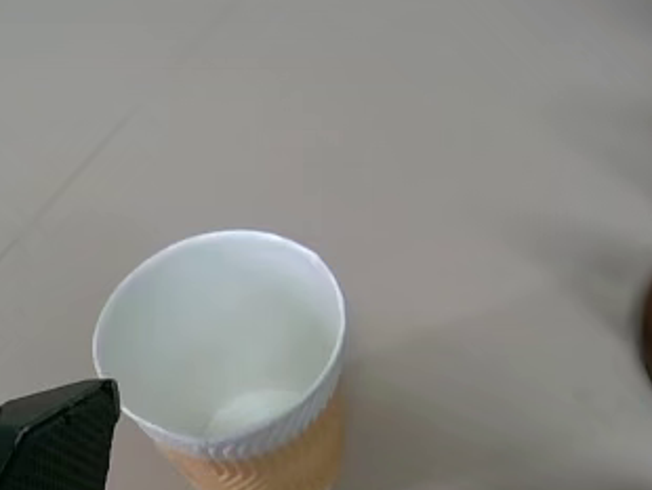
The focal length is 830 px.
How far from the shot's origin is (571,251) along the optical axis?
348 mm

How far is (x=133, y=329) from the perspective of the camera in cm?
25.7

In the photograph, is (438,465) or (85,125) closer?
(438,465)

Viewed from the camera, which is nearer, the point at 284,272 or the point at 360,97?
the point at 284,272

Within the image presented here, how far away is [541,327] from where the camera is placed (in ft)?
1.07

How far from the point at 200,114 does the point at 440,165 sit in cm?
13.0

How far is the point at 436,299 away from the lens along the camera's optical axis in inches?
13.46

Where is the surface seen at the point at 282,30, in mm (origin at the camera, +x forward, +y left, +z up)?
(471, 24, 117)

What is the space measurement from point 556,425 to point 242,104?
0.23m

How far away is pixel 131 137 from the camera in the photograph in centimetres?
43.4

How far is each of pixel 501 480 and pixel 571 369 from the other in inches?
2.10

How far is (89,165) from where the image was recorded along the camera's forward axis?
0.43m

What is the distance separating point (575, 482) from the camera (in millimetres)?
284

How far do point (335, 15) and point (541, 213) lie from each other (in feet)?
0.59

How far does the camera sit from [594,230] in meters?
0.35

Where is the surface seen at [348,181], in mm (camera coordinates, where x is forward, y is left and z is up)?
(391, -10, 28)

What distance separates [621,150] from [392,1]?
16.2 cm

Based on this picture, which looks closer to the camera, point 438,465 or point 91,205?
point 438,465

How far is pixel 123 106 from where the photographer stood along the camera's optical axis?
1.481 feet

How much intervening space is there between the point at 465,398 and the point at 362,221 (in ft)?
0.33

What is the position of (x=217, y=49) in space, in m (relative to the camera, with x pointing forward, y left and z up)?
(0.469, 0.060, 0.107)
